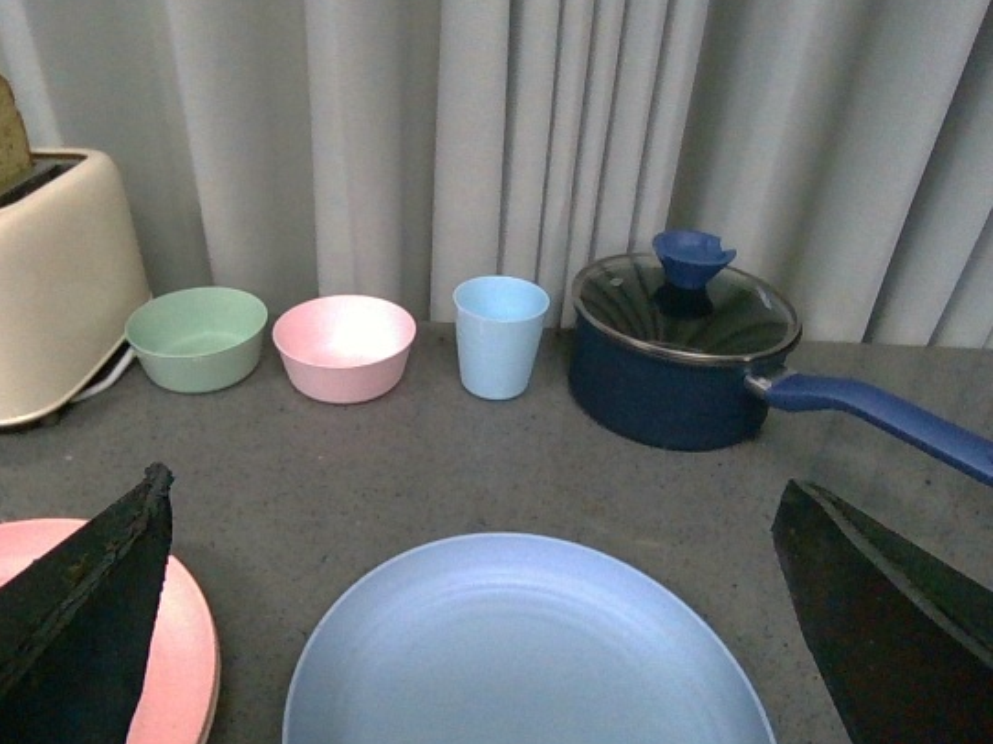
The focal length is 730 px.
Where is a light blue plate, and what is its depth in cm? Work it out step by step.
Location: (502, 649)
Opposite edges: (305, 650), (728, 650)
Span in pixels = 728 - 305 = 423 px
Physical span: about 21.3 cm
Distance from the camera = focal length * physical span / span in pixels = 730 * 21.3 / 423 = 36.8 cm
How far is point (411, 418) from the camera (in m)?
0.574
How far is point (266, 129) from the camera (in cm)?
64.5
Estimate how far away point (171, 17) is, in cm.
56.8
